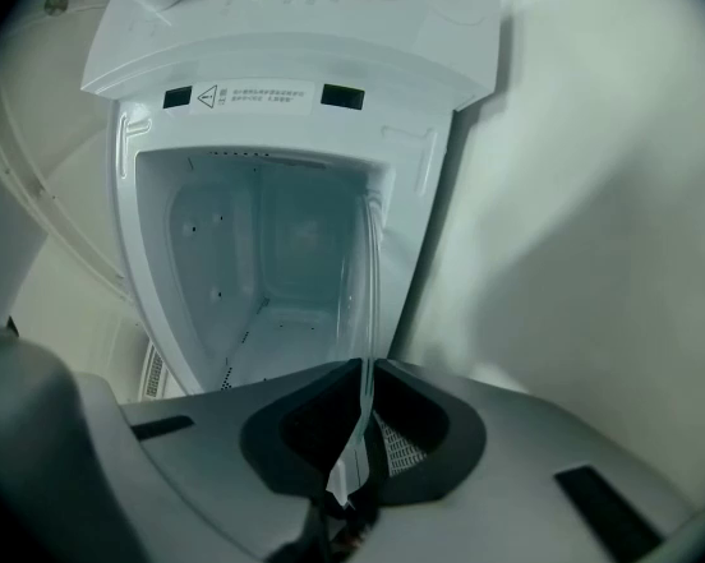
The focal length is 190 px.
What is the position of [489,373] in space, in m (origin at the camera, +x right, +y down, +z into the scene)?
(0.069, 0.049, 0.081)

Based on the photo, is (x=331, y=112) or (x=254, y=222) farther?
(x=254, y=222)

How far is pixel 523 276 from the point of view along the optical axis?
0.220 ft

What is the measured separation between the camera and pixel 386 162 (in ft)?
0.310

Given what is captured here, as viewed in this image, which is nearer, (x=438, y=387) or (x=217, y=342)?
(x=438, y=387)

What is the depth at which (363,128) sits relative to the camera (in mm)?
85

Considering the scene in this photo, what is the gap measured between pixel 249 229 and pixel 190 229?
0.472ft

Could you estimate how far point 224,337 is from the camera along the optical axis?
25.5 cm

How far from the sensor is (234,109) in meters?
0.073

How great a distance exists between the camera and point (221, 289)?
0.875ft

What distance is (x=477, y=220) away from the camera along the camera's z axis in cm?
9.6

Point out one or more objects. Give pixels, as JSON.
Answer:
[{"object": "plate", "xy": [368, 295]}, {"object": "control panel", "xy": [303, 27]}]

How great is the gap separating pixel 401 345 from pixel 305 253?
0.267 m

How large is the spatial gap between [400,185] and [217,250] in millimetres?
265

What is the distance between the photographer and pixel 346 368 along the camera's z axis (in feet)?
0.310

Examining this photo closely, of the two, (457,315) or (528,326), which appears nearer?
(528,326)

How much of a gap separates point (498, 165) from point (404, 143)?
53 millimetres

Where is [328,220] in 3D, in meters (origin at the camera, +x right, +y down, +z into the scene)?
(-0.045, -0.114, 0.348)
